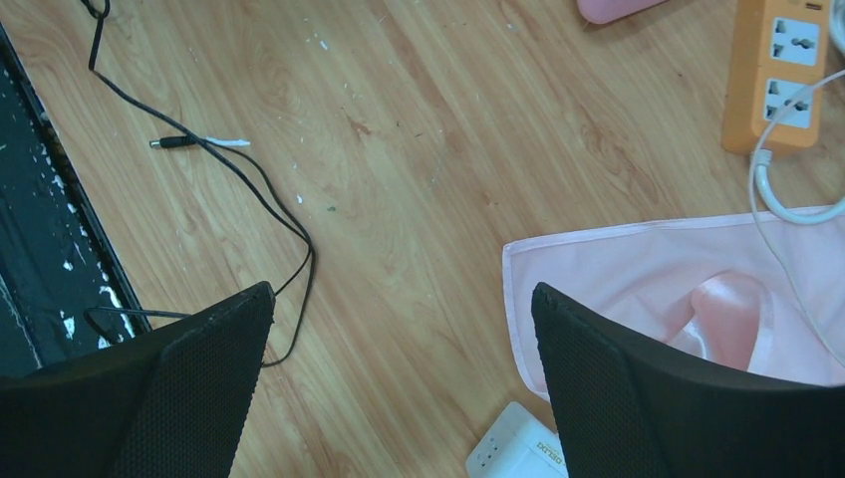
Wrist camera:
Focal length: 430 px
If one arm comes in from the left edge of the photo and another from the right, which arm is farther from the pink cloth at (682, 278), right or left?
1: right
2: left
2

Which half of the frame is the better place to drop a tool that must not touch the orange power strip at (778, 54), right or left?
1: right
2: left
2

